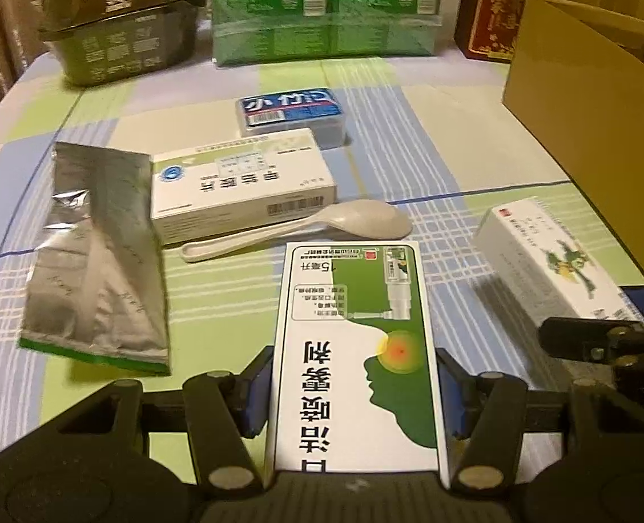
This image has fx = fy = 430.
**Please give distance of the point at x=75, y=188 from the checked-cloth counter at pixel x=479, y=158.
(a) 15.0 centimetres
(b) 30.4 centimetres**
b

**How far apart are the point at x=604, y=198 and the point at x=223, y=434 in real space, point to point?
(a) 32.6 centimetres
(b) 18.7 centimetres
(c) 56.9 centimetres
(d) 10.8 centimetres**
a

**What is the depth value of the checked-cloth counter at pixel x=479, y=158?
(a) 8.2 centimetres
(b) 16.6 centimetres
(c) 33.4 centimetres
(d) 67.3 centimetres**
c

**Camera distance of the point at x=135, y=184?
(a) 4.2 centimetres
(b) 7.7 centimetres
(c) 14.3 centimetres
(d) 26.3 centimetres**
d

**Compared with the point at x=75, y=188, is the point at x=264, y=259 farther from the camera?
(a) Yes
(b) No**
a

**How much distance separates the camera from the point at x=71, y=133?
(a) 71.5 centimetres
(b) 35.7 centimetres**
b

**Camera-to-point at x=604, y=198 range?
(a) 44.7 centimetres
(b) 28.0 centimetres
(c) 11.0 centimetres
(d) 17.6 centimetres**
b

